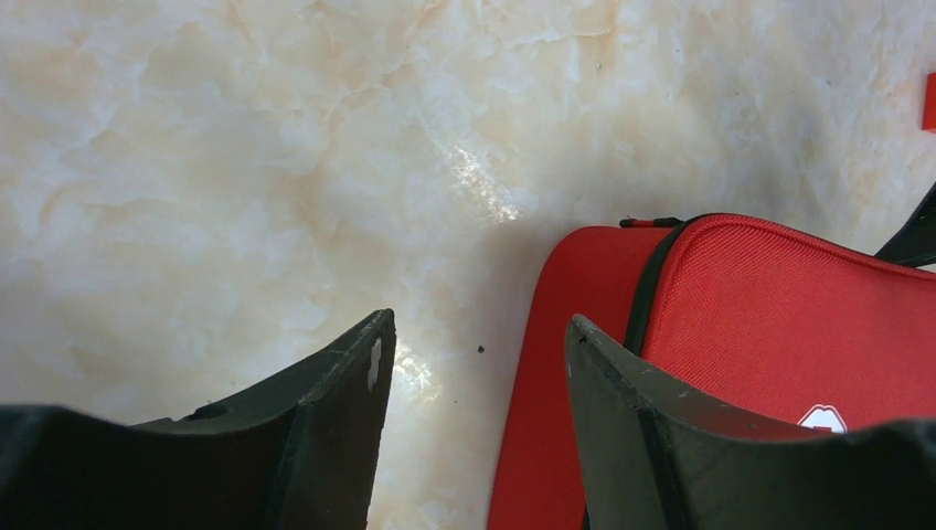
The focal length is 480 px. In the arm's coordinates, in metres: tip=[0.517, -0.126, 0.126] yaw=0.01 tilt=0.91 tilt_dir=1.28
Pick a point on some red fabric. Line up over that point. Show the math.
Red fabric: pixel (593, 267)
Spot straight below the gripper: (403, 299)
Gap right in the picture: about 0.084 m
Gap up in the picture: about 0.017 m
Picture right, in the arm's axes = (cos(yaw), sin(yaw)) = (cos(0.01), sin(0.01)) = (1.000, 0.010)
Picture up, in the arm's axes = (-sin(yaw), cos(yaw)) = (-0.010, 1.000)
Move = gap right * picture right + gap up * picture up = 0.084 * (1.000, 0.010) + 0.017 * (-0.010, 1.000) = (0.084, 0.018) m
Target = tip + move = (0.517, -0.126) + (0.084, 0.018) = (0.601, -0.108) m
Distance to move = sqrt(0.084^2 + 0.018^2) = 0.086 m
Already lined up (within 0.02 m)? 0.086 >= 0.02, so no
